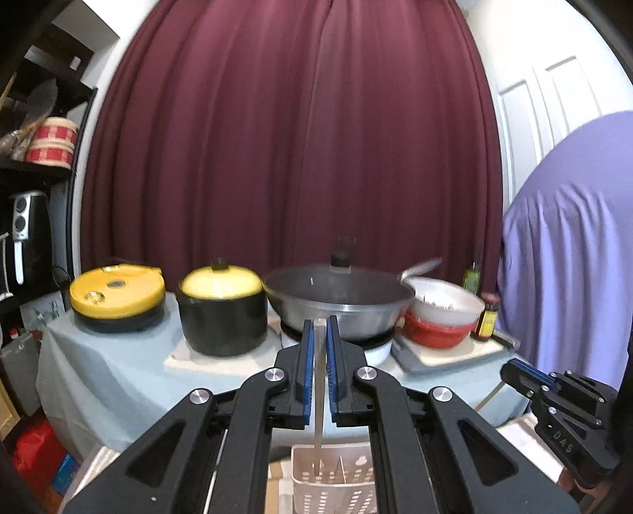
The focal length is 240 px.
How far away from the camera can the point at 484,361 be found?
486 mm

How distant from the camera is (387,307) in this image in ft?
1.322

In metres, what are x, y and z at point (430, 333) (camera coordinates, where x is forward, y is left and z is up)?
(0.509, -0.260, -0.158)

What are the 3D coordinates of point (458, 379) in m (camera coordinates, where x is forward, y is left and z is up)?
(0.442, -0.318, -0.260)

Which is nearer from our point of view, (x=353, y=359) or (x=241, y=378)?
(x=353, y=359)

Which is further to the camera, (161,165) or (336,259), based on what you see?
(161,165)

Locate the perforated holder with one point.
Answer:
(332, 480)

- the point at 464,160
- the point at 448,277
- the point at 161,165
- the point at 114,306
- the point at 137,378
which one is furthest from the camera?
the point at 448,277

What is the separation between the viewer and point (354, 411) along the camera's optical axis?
0.211ft

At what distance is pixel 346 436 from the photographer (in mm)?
339

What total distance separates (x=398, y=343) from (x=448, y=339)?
12.8 cm

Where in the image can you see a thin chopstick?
(317, 399)

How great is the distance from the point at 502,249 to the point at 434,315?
1.798 ft

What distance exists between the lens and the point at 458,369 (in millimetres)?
472

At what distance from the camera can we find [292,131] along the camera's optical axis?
2.519 feet

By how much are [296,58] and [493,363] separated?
1228mm

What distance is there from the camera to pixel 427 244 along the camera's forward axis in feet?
2.945

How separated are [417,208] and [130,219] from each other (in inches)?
44.56

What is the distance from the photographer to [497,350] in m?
0.501
